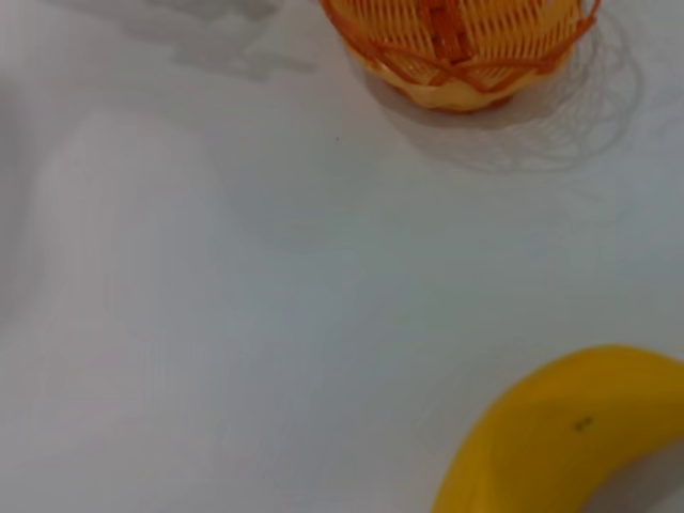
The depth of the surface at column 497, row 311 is 9.3 inches.
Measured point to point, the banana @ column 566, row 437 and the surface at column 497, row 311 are 2.2 inches apart.
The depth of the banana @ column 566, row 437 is 7.7 inches.
